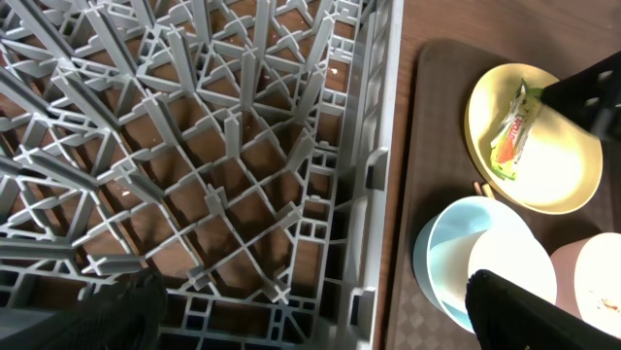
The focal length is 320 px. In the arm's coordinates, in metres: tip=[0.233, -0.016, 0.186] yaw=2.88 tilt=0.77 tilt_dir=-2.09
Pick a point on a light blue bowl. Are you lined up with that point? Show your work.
Light blue bowl: pixel (477, 213)
Where the gripper would land if lowered straight down: (258, 273)
Offset right in the picture: about 0.205 m
Offset up in the picture: about 0.056 m
Picture right, in the arm's axes = (cos(yaw), sin(yaw)) = (cos(2.88), sin(2.88)) = (-0.966, 0.259)
Picture up, in the arm's axes = (-sin(yaw), cos(yaw)) = (-0.259, -0.966)
Move = offset right * picture right + offset up * picture up = 0.205 * (-0.966, 0.259) + 0.056 * (-0.259, -0.966) = (-0.213, -0.001) m
Goal = tip + move = (0.233, -0.016) + (-0.213, -0.001) = (0.020, -0.017) m
Distance to move = sqrt((-0.213)^2 + (-0.001)^2) = 0.213 m
Lined up (within 0.02 m)? 0.213 >= 0.02, so no
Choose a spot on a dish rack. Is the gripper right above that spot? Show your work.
Dish rack: pixel (195, 159)
Where the gripper would land if lowered straight down: (258, 273)
Offset right in the picture: about -0.062 m
Offset up in the picture: about 0.099 m
Picture right, in the arm's axes = (cos(yaw), sin(yaw)) = (cos(2.88), sin(2.88)) = (-0.966, 0.259)
Picture up, in the arm's axes = (-sin(yaw), cos(yaw)) = (-0.259, -0.966)
Move = offset right * picture right + offset up * picture up = -0.062 * (-0.966, 0.259) + 0.099 * (-0.259, -0.966) = (0.034, -0.112) m
Goal = tip + move = (0.233, -0.016) + (0.034, -0.112) = (0.267, -0.128) m
Distance to move = sqrt(0.034^2 + (-0.112)^2) = 0.117 m
Lined up (within 0.02 m)? 0.117 >= 0.02, so no
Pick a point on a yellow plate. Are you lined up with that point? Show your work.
Yellow plate: pixel (553, 188)
Where the gripper would land if lowered straight down: (258, 273)
Offset right in the picture: about 0.337 m
Offset up in the picture: about 0.095 m
Picture right, in the arm's axes = (cos(yaw), sin(yaw)) = (cos(2.88), sin(2.88)) = (-0.966, 0.259)
Picture up, in the arm's axes = (-sin(yaw), cos(yaw)) = (-0.259, -0.966)
Move = offset right * picture right + offset up * picture up = 0.337 * (-0.966, 0.259) + 0.095 * (-0.259, -0.966) = (-0.350, -0.004) m
Goal = tip + move = (0.233, -0.016) + (-0.350, -0.004) = (-0.117, -0.020) m
Distance to move = sqrt((-0.350)^2 + (-0.004)^2) = 0.350 m
Lined up (within 0.02 m)? 0.350 >= 0.02, so no
